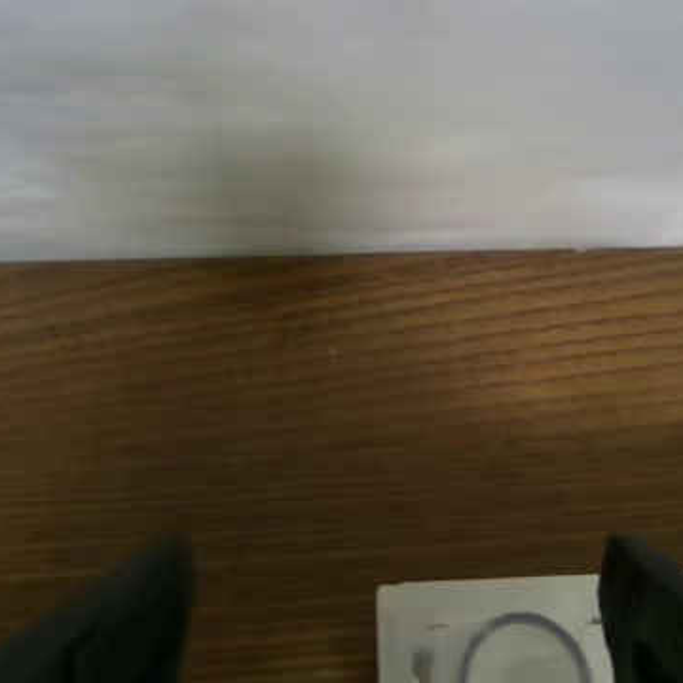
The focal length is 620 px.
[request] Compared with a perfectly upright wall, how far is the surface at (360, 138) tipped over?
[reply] 1°
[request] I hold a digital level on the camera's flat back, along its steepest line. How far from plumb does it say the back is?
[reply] 61°
